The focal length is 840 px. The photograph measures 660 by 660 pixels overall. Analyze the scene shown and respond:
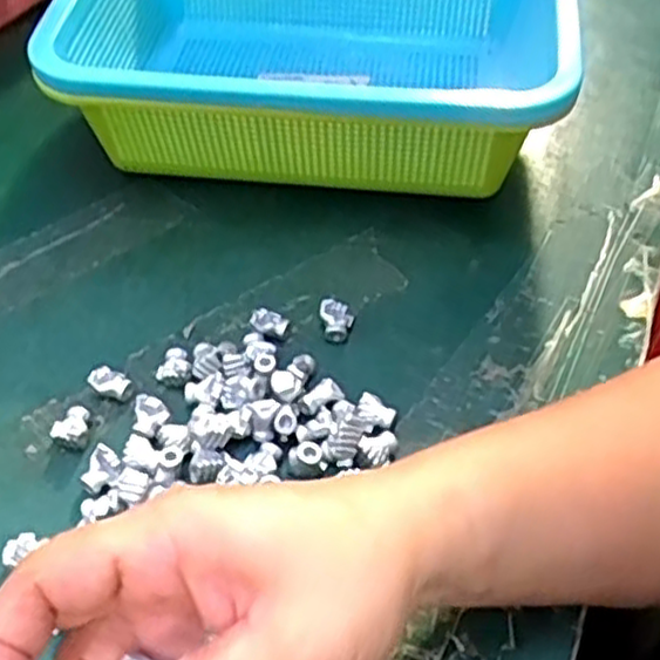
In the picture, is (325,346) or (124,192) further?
(124,192)

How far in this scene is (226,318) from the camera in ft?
1.31

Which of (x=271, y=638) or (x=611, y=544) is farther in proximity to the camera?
(x=611, y=544)

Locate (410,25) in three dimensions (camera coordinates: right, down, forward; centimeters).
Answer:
(5.0, -18.9, 52.1)

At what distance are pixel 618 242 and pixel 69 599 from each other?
0.33 meters

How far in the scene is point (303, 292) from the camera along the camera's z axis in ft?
1.35

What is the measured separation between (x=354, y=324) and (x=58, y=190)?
191 millimetres

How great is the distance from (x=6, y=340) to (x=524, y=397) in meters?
0.24

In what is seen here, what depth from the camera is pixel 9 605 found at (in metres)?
0.21

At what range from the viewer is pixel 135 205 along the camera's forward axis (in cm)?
45.2

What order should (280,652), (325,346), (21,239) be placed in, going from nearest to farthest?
(280,652) < (325,346) < (21,239)

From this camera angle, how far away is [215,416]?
1.136 feet

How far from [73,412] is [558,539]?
0.676 feet

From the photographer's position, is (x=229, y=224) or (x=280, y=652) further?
(x=229, y=224)

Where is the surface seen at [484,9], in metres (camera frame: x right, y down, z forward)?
(0.092, -0.191, 0.503)

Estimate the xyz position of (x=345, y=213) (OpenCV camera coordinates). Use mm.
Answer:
(8, -62, 447)

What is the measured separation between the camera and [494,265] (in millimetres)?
422

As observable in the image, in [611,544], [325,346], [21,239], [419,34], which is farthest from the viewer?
[419,34]

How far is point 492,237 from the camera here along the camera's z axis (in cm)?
43.7

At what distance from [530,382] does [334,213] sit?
0.14 meters

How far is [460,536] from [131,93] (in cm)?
25.9

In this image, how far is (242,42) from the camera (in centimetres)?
52.9

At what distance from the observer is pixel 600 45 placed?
55.0 centimetres
